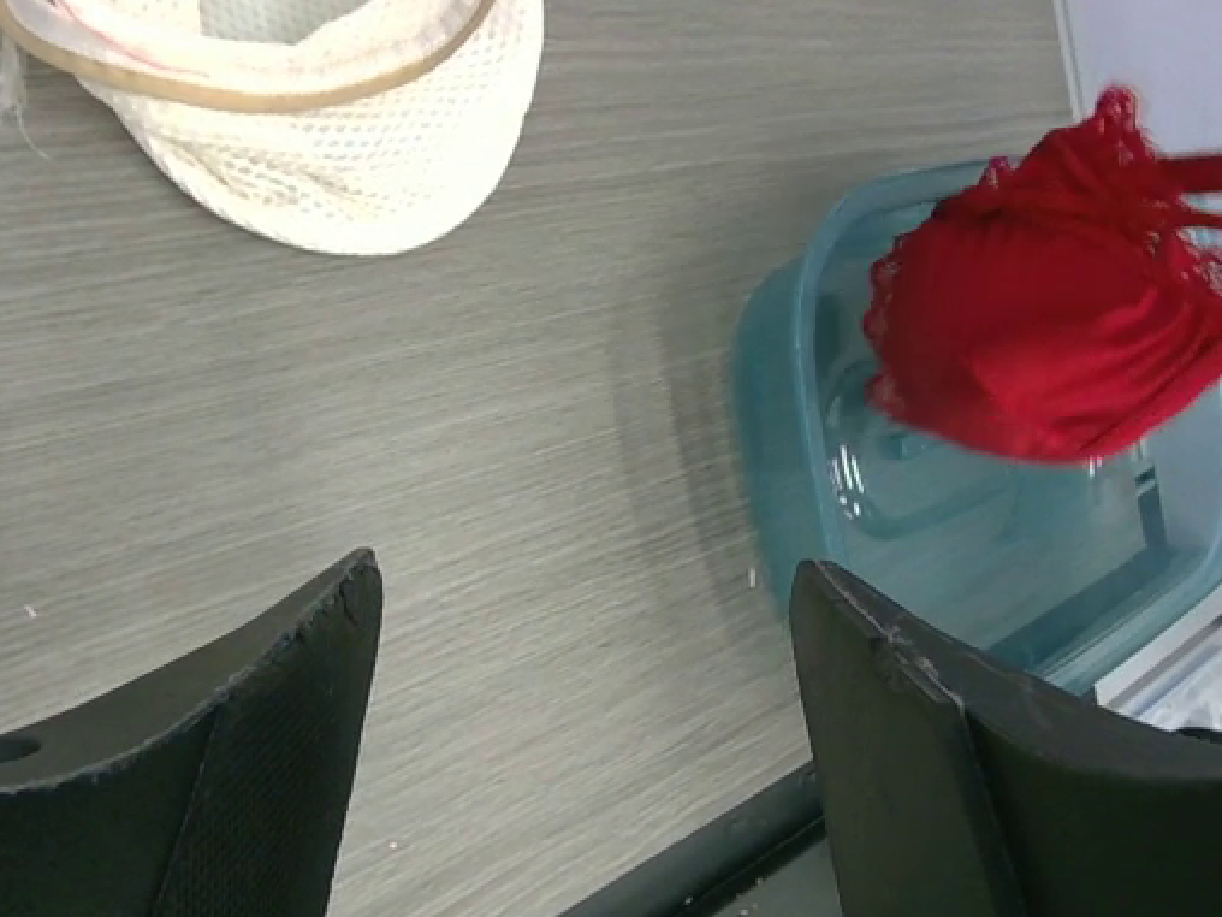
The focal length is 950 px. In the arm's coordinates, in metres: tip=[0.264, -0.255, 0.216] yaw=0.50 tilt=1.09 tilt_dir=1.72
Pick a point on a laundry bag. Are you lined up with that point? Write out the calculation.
Laundry bag: at (316, 46)
Where the gripper would land if lowered straight down: (262, 567)
Gap right in the picture ≈ -0.004 m
Gap up in the picture ≈ 0.157 m
Picture right, in the arm's axes = (cos(yaw), sin(yaw)) = (cos(0.50), sin(0.50)) = (0.878, 0.479)
Picture up, in the arm's axes = (-sin(yaw), cos(yaw)) = (-0.479, 0.878)
Move = gap right · picture right + gap up · picture up = -0.004 · (0.878, 0.479) + 0.157 · (-0.479, 0.878) = (-0.079, 0.136) m
Target = tip + move = (0.264, -0.255) + (-0.079, 0.136) = (0.185, -0.119) m
Distance to move = √((-0.079)² + 0.136²) = 0.157 m
Lined up (within 0.02 m)? 0.157 ≥ 0.02, so no
